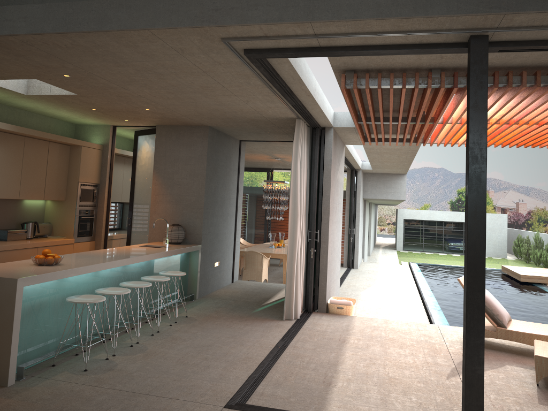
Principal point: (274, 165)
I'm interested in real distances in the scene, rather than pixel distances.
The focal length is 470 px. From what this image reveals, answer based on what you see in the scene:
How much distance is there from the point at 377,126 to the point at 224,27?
4.36 meters

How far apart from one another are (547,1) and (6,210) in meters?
7.48

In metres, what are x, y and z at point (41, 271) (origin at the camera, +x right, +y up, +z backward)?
(-2.21, -1.01, -4.50)

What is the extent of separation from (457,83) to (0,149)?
6.04m

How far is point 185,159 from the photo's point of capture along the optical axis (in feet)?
27.1

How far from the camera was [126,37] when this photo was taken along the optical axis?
12.8ft

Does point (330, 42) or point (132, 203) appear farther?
point (132, 203)

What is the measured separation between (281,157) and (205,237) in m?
5.16

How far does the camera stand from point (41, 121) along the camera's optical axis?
7.99 meters

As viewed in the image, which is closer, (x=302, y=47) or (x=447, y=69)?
(x=302, y=47)

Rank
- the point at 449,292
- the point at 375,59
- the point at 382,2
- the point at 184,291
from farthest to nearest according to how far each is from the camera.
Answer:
the point at 449,292
the point at 184,291
the point at 375,59
the point at 382,2

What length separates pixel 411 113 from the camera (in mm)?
5379

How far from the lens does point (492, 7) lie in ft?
10.1

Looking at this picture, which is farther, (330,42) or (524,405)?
(524,405)

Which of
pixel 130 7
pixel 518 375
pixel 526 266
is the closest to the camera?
pixel 130 7

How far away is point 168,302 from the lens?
728 cm

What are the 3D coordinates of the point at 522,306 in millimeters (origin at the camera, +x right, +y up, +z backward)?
(5485, -3108, -10458)

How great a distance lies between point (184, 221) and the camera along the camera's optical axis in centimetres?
816

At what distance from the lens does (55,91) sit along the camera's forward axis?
20.6 feet

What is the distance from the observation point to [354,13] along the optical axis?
129 inches

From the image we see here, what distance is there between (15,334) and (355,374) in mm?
3188

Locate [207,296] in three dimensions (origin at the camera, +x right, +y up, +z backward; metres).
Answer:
(-1.14, -2.26, -8.18)

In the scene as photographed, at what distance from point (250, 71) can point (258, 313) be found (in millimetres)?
3987
